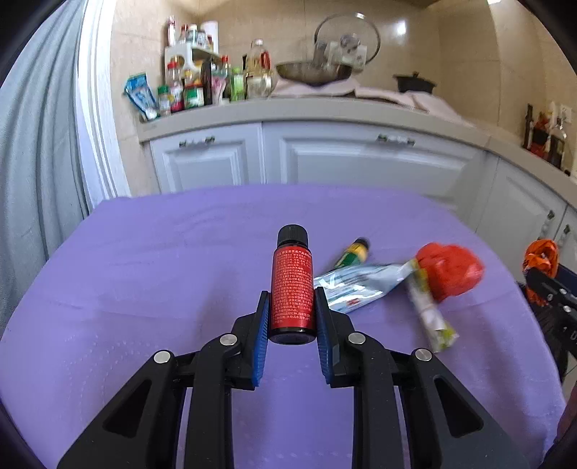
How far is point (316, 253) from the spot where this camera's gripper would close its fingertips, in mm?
121

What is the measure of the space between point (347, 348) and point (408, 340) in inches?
4.53

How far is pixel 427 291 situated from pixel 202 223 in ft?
0.965

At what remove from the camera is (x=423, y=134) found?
0.530 metres

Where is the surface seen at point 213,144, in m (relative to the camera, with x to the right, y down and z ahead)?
(-0.232, -0.291, 0.583)

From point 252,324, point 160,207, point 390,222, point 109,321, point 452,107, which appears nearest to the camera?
point 252,324

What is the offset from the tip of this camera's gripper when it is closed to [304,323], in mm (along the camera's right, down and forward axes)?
(6, 2, -34)

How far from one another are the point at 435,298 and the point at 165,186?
0.794m

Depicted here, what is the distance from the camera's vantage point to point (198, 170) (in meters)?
0.631

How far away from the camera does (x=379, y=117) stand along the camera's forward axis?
1.674ft

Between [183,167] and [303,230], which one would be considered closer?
[303,230]

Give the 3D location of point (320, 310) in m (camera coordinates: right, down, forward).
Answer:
(0.013, 0.031, 0.097)

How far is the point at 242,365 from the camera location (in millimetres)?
68

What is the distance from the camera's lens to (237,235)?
27.7 centimetres

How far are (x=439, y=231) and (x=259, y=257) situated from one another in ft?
0.856

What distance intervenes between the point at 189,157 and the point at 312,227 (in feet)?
1.739

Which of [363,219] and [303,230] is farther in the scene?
[363,219]

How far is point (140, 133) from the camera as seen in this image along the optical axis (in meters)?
0.537

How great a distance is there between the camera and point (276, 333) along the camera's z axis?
0.316 feet

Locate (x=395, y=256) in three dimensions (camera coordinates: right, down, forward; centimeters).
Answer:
(12.0, 1.7, 23.7)

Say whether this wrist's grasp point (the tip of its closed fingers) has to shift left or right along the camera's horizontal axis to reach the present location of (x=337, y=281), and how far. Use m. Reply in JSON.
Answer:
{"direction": "right", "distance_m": 0.038}

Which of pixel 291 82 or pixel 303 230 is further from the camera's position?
pixel 291 82

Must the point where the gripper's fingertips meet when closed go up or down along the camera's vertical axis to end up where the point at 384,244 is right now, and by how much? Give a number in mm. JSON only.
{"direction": "up", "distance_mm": 32}

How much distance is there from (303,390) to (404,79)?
3.378 feet

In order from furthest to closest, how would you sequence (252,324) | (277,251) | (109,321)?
(109,321) → (277,251) → (252,324)

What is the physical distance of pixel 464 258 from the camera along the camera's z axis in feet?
0.462

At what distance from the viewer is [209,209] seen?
337 mm
